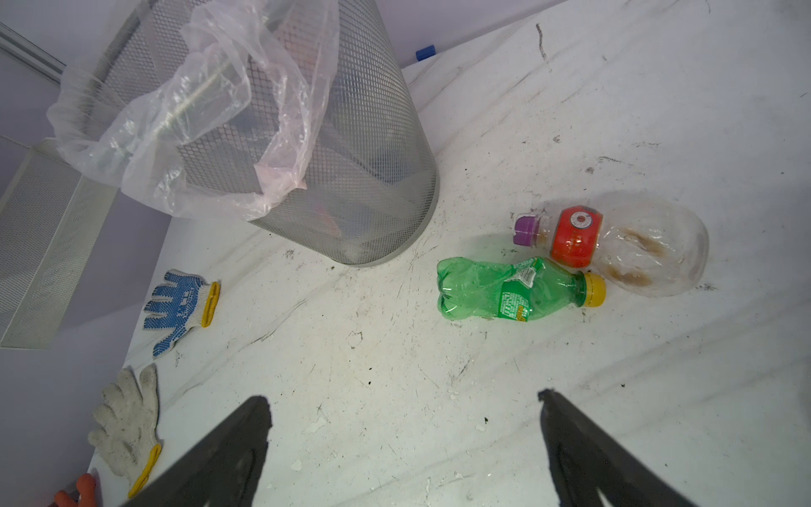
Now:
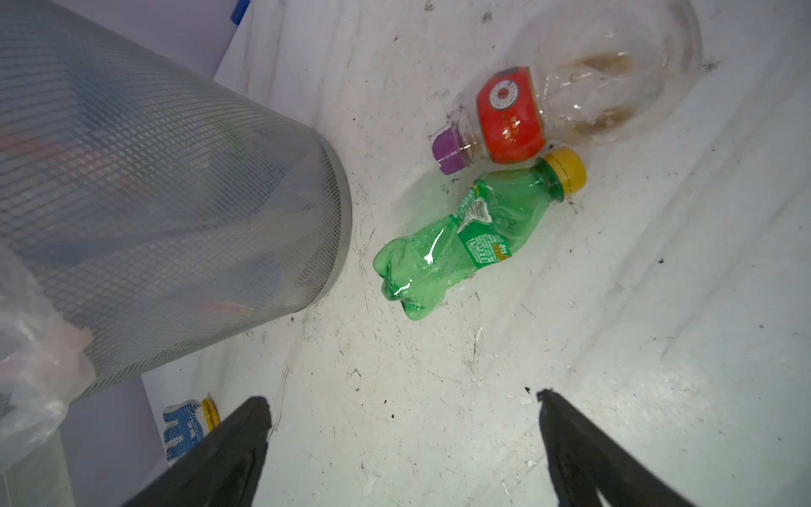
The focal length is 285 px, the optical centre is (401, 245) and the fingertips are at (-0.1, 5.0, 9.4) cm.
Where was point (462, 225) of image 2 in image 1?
[510, 277]
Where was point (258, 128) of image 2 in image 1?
[417, 136]
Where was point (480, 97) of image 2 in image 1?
[565, 212]
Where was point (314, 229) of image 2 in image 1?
[404, 217]
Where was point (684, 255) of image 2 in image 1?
[639, 390]
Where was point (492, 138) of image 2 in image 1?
[558, 239]
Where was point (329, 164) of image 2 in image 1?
[433, 185]
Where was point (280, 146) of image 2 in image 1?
[420, 155]
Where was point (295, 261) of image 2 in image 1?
[381, 228]
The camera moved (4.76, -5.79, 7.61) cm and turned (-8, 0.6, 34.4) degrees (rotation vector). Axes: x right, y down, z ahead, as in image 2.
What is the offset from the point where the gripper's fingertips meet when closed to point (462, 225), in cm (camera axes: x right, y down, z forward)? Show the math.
Match in image 1: (510, 277)
Lens distortion: small, but non-square pixels can throw off triangulation
Depth by eye: about 18.6 cm
Right of the camera = (x - centre x) * depth / focal length = (462 - 401) * 18.6 / 285 = 4.0 cm
Down from the camera = (y - centre y) * depth / focal length = (225 - 245) * 18.6 / 285 = -1.3 cm
From the fingertips = (right, down, depth) - fingertips = (4.0, -1.3, 18.6) - (-0.1, 5.0, 9.4) = (4.1, -6.3, 9.2) cm
Would the fingertips close on that exact spot? no
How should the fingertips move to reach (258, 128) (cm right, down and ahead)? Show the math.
Match in image 1: (417, 136)
Lens distortion: small, but non-square pixels can throw off triangulation
Depth by eye: about 22.5 cm
Right of the camera: about -11.3 cm
Down from the camera: about -8.6 cm
From the fingertips = (right, down, depth) - fingertips = (-11.3, -8.6, 22.5) - (-0.1, 5.0, 9.4) = (-11.2, -13.6, 13.1) cm
Would the fingertips close on that exact spot? no
